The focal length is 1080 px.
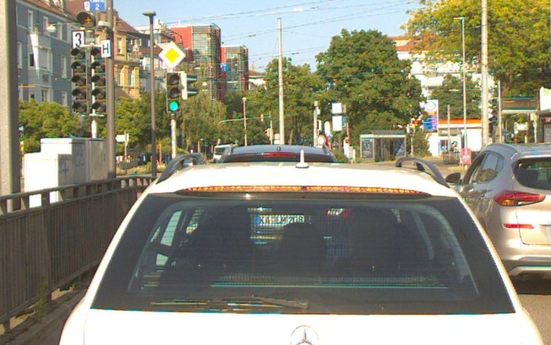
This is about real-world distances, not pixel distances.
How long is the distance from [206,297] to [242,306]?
155mm

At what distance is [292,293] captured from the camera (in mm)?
3374

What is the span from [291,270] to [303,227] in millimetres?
199

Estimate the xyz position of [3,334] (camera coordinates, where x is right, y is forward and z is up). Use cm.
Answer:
(-194, 776, -110)

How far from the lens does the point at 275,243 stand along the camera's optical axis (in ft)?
11.0

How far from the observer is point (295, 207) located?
11.9 feet

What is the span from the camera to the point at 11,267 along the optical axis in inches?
311

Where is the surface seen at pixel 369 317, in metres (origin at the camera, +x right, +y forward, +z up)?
(0.29, 3.28, -0.42)

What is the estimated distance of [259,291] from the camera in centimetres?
335

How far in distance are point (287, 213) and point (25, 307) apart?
17.1 feet

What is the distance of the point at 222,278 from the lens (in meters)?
3.90

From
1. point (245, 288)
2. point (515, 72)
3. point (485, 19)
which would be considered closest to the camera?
point (245, 288)

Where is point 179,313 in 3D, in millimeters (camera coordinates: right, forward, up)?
(-293, 3323, -411)

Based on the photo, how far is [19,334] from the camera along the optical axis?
25.7ft

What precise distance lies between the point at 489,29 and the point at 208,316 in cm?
6703

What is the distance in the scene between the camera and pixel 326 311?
326 cm

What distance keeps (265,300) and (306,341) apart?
7.1 inches

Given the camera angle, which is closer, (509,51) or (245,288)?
(245,288)

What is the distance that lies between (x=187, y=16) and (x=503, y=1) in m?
48.6

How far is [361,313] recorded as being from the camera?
10.7ft

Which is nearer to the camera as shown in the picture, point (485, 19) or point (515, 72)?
point (485, 19)

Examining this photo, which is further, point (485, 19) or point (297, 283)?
point (485, 19)

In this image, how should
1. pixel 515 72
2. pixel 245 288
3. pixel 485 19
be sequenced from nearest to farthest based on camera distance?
pixel 245 288
pixel 485 19
pixel 515 72
